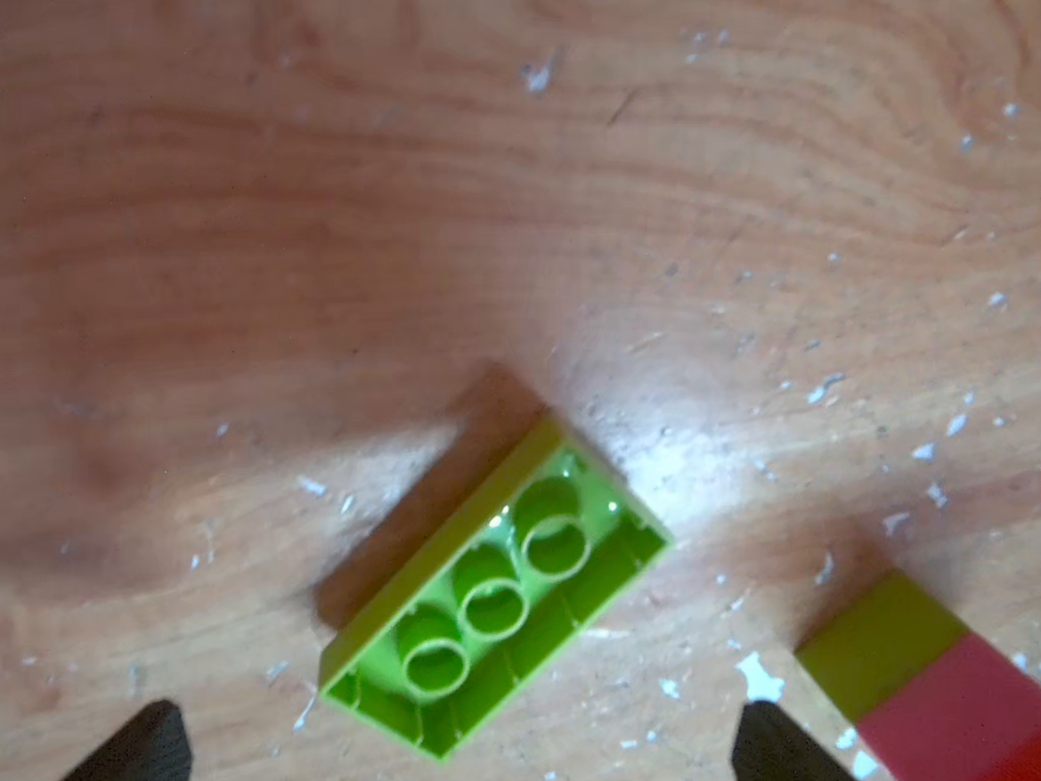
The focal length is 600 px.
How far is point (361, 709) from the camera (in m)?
0.112
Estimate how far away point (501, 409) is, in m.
0.110
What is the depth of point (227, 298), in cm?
9.5
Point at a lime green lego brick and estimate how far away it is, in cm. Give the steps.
Pixel: (547, 541)
Opposite edges: (425, 541), (547, 663)
Span in pixels = √((547 − 425)² + (663 − 541)²) = 173 px
Physical span ≈ 3.3 cm
Distance from the camera = focal length × physical span / span in pixels = 600 × 3.3 / 173 = 11.4 cm
